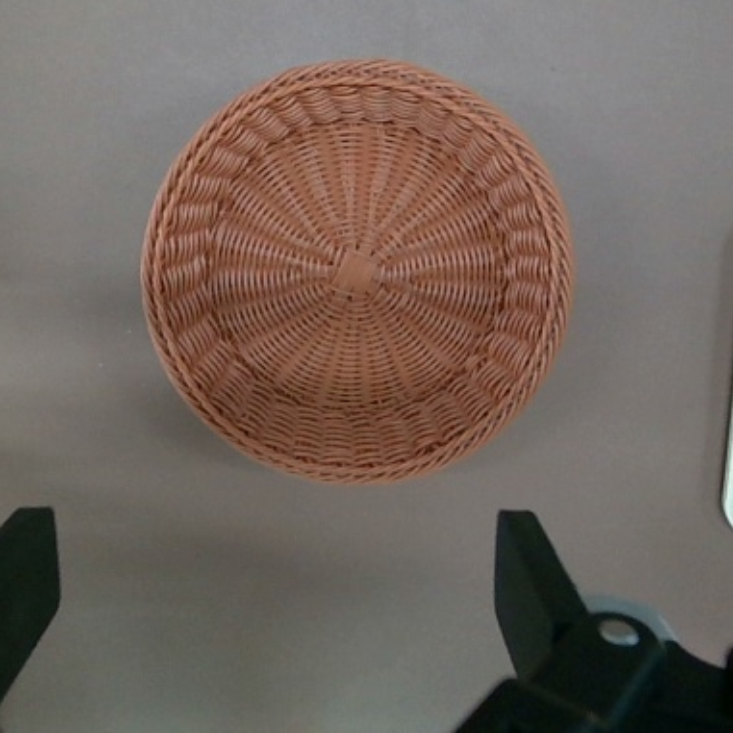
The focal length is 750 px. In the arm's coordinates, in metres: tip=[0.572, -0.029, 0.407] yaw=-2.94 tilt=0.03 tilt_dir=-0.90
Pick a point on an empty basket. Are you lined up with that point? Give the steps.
Empty basket: pixel (356, 268)
Spot straight below the gripper: (325, 276)
Gap right in the image ≈ 0.024 m
Gap up in the image ≈ 0.005 m
Image right, in the arm's axes = (cos(yaw), sin(yaw)) = (cos(-2.94), sin(-2.94)) = (-0.980, -0.200)
Image up, in the arm's axes = (-sin(yaw), cos(yaw)) = (0.200, -0.980)
Move = gap right × image right + gap up × image up = 0.024 × (-0.980, -0.200) + 0.005 × (0.200, -0.980) = (-0.023, -0.010) m
New position = tip + move = (0.572, -0.029) + (-0.023, -0.010) = (0.549, -0.039) m
Distance to move = √((-0.023)² + (-0.010)²) = 0.025 m
Lined up (within 0.02 m)? 0.025 ≥ 0.02, so no
